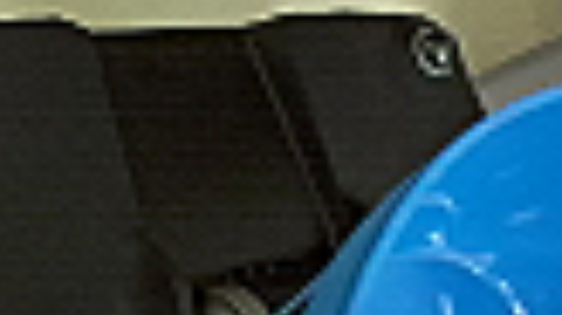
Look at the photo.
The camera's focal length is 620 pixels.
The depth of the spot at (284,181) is 22.8 inches.
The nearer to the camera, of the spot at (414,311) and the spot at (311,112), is the spot at (414,311).
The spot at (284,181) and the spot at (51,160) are 8.7 inches apart.
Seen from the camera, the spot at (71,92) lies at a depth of 18.3 inches.
